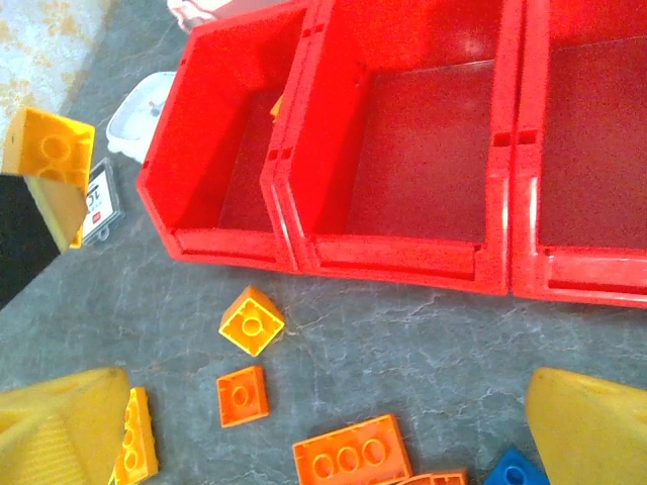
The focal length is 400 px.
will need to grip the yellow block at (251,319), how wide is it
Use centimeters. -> ~3.7cm
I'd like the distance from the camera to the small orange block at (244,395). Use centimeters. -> ~26.5cm
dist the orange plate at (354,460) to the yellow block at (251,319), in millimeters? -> ~112mm
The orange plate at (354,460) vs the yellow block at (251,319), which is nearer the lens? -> the orange plate
